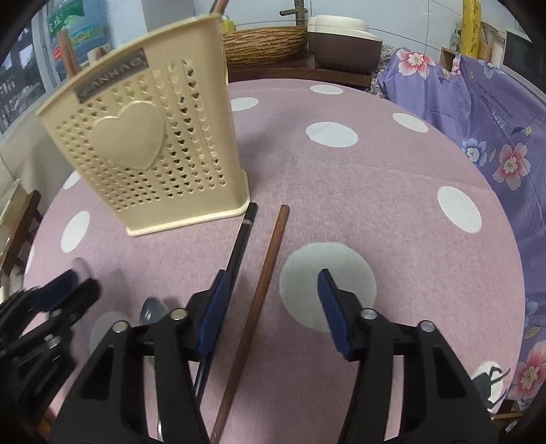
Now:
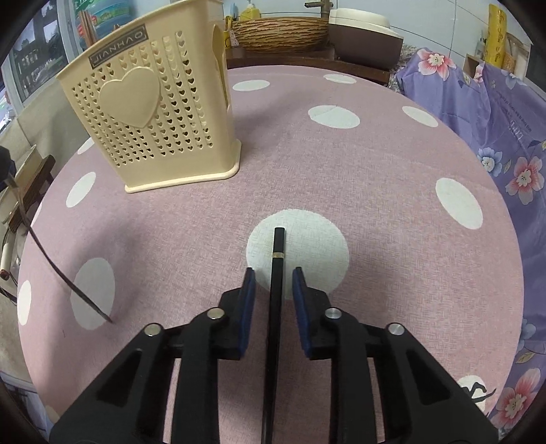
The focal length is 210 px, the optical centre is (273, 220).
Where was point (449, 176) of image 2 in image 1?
[447, 184]
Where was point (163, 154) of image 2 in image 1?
[170, 195]
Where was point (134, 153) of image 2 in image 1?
[136, 196]
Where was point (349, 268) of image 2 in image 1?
[377, 293]
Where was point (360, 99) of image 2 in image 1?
[352, 111]
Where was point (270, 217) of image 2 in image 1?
[296, 253]
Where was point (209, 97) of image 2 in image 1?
[222, 133]
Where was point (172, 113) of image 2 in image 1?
[179, 152]
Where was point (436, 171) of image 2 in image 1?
[435, 181]
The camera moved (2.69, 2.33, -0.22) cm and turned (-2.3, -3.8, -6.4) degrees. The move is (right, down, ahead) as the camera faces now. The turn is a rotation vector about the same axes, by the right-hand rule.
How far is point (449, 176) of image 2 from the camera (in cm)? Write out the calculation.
Same point in image 1: (447, 184)
Lens distortion: too large to triangulate
Depth by eye ≈ 17.6 cm
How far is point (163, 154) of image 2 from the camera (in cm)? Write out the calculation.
Same point in image 1: (170, 195)
Lens distortion: too large to triangulate
Depth by eye ≈ 15.8 cm
